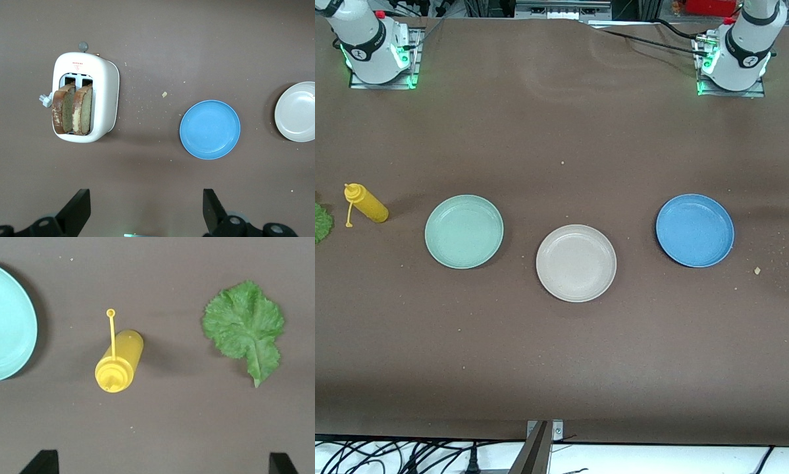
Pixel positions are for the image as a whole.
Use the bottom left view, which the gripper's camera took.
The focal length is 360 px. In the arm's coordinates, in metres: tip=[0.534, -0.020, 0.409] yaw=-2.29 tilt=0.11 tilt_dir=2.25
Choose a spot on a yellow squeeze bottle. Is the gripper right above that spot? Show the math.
Yellow squeeze bottle: at (119, 361)
Going straight down, the gripper lands at: (186, 311)
Error right in the image: about -0.079 m
Error up in the image: about -0.039 m
Image right, in the arm's axes = (cos(yaw), sin(yaw)) = (cos(-2.29), sin(-2.29)) = (-0.659, -0.752)
Image up, in the arm's axes = (-sin(yaw), cos(yaw)) = (0.752, -0.659)
Move = error right * image right + error up * image up = -0.079 * (-0.659, -0.752) + (-0.039) * (0.752, -0.659) = (0.023, 0.085) m
New position = tip + move = (0.534, -0.020) + (0.023, 0.085) = (0.557, 0.065) m
Distance to move = sqrt(0.023^2 + 0.085^2) = 0.088 m
Lined up (within 0.02 m)? 0.088 >= 0.02, so no
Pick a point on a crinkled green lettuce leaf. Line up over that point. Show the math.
Crinkled green lettuce leaf: at (244, 328)
Going straight down, the gripper lands at: (186, 311)
Error right in the image: about 0.091 m
Error up in the image: about -0.025 m
Image right, in the arm's axes = (cos(yaw), sin(yaw)) = (cos(-2.29), sin(-2.29)) = (-0.659, -0.752)
Image up, in the arm's axes = (-sin(yaw), cos(yaw)) = (0.752, -0.659)
Move = error right * image right + error up * image up = 0.091 * (-0.659, -0.752) + (-0.025) * (0.752, -0.659) = (-0.079, -0.052) m
New position = tip + move = (0.534, -0.020) + (-0.079, -0.052) = (0.455, -0.072) m
Distance to move = sqrt((-0.079)^2 + (-0.052)^2) = 0.095 m
Lined up to begin with (within 0.02 m)? 0.095 >= 0.02, so no
